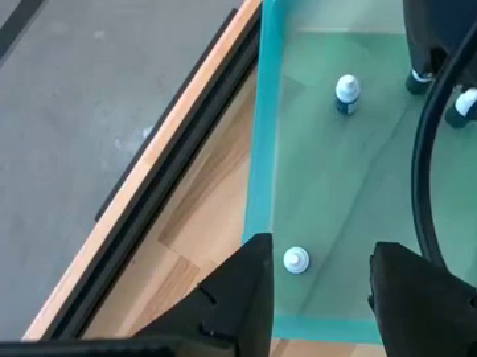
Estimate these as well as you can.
Looking down the gripper's axis, the fingertips are behind the translucent teal plastic tray at pixel (329, 171) by 0.23 m.
The side-to-side move that centers the gripper on the translucent teal plastic tray at pixel (329, 171) is 0.02 m to the right.
